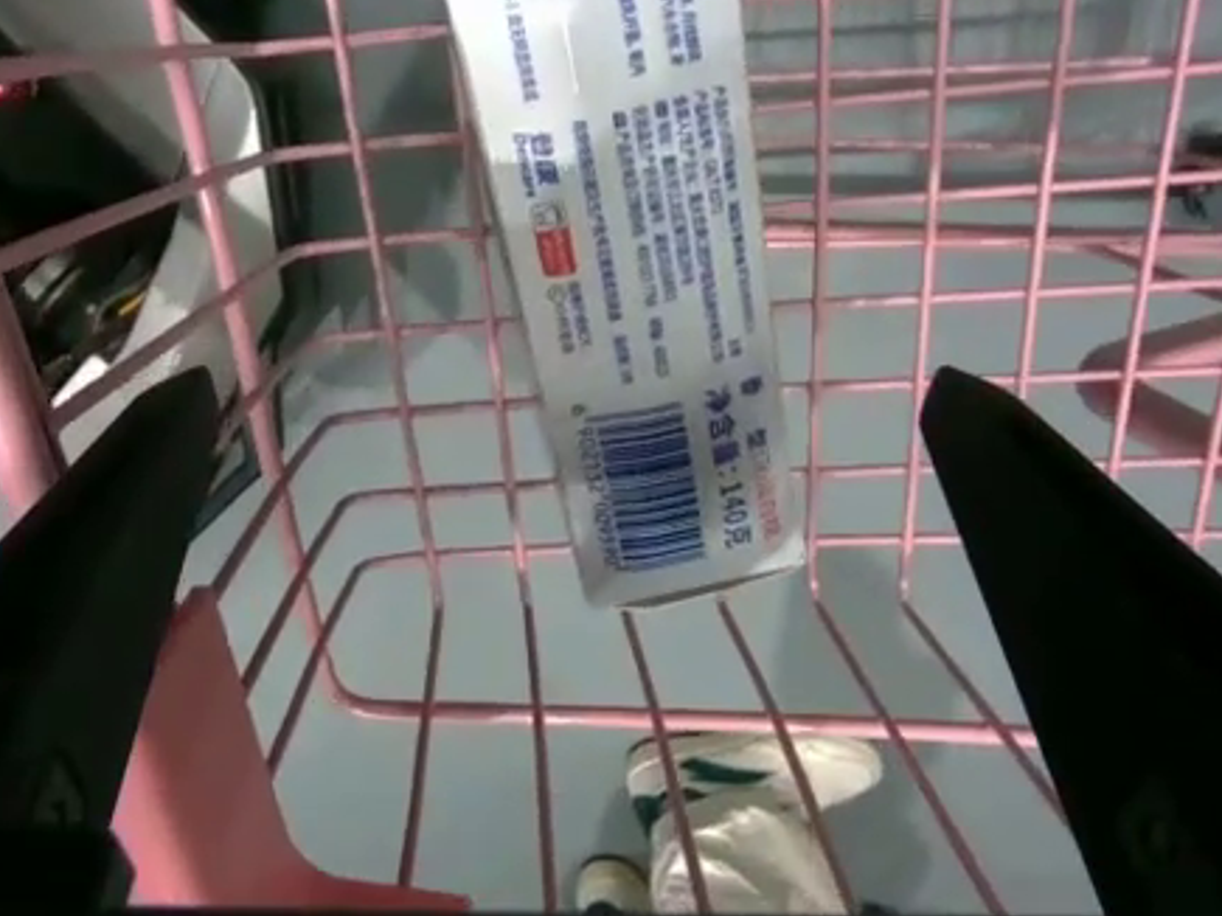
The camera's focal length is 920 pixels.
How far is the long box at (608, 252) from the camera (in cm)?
14.4
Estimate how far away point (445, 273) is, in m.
0.87
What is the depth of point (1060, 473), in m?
0.10
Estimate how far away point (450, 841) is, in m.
1.16
